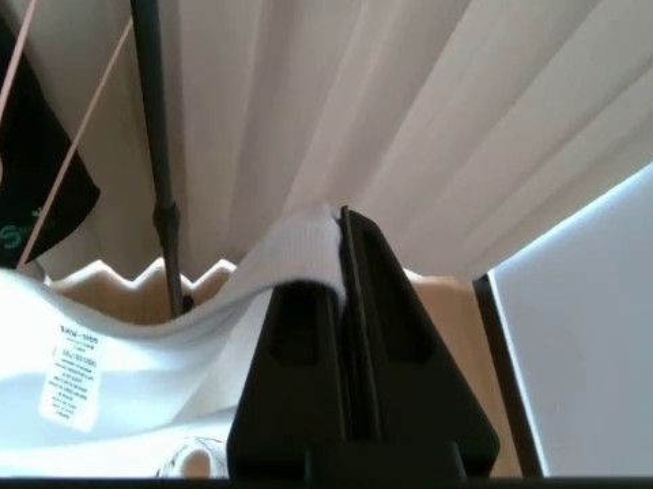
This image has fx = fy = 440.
### how much further back is the spot at (491, 345) compared to the spot at (436, 227)
Roughly is fine.
roughly 0.3 m

### is the spot at (509, 375) more distant from the lens than the spot at (14, 198)
yes

### How distant is the spot at (14, 198) from the spot at (499, 337)? Roughly is fine.
roughly 1.4 m

### which one closer to camera, the spot at (601, 349) or the spot at (499, 337)?
the spot at (601, 349)

### Depth reading at the spot at (621, 23)? Roughly is fine.
roughly 0.7 m

